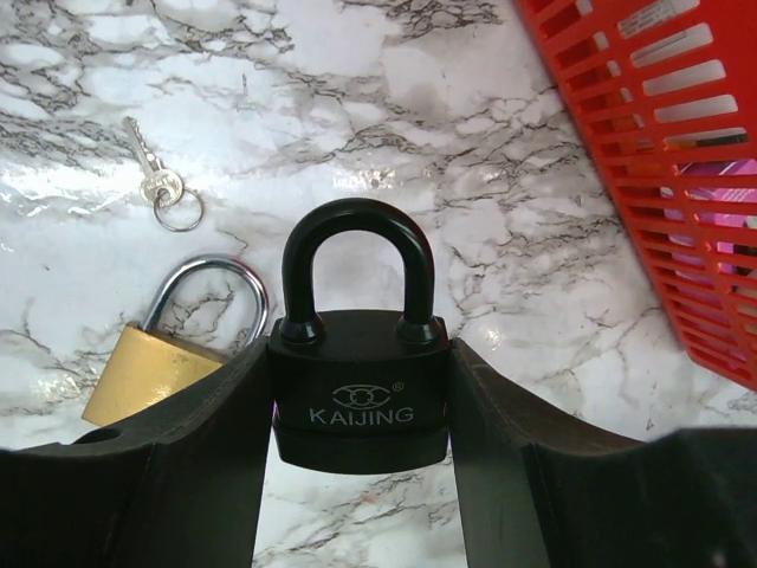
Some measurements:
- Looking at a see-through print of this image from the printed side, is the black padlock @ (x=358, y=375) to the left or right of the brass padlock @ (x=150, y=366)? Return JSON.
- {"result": "right"}
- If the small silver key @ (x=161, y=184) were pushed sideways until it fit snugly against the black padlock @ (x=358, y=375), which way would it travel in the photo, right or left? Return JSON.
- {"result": "right"}
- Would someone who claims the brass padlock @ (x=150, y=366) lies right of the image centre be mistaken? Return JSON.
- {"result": "yes"}
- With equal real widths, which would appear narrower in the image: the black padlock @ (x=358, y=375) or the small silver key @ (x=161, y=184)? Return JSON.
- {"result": "the small silver key"}
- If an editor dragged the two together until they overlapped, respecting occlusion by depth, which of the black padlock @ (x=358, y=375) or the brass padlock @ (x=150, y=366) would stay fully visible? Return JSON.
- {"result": "the black padlock"}
